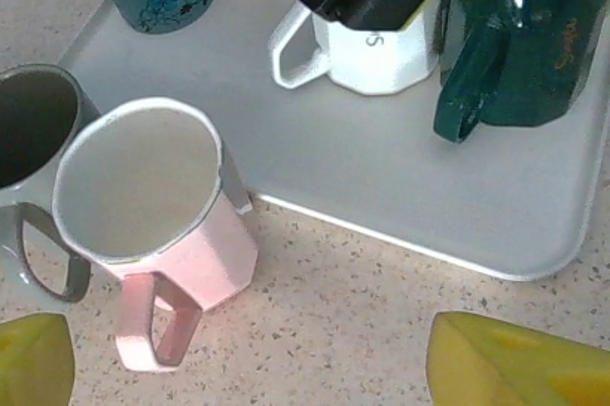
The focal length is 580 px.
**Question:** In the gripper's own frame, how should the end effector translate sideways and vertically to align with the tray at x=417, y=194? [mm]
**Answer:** right: 101 mm; down: 114 mm

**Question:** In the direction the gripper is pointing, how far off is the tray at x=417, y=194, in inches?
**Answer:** 8.7 in

